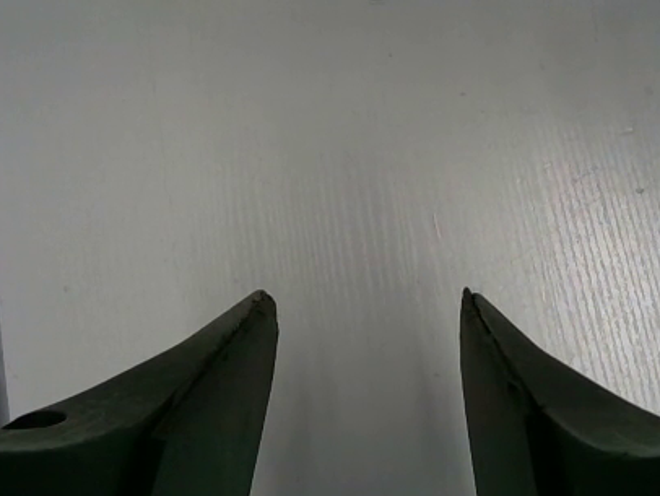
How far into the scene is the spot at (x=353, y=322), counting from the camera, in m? about 0.27 meters
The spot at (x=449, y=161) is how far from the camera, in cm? about 26 centimeters
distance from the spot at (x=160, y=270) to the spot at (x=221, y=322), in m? about 0.18 meters
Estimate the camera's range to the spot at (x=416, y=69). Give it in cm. about 27 centimeters
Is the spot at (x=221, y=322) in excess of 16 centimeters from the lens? no
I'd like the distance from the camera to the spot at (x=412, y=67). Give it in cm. about 27 centimeters
